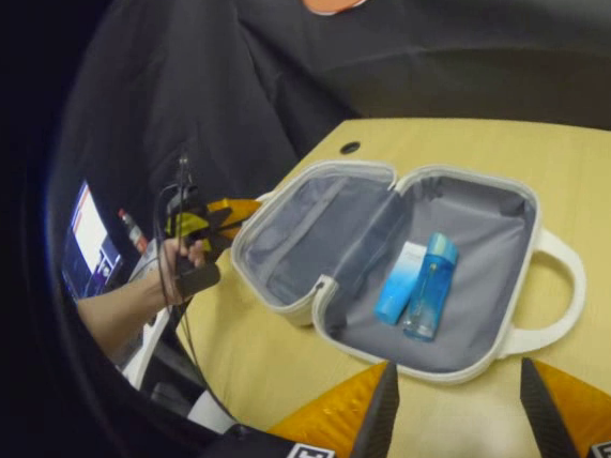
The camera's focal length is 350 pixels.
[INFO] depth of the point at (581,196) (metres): 0.404
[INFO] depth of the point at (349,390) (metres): 0.117
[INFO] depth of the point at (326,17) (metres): 0.628
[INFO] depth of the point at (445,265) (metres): 0.391
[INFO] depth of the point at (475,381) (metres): 0.307
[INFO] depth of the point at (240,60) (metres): 0.738
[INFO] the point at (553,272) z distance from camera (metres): 0.345
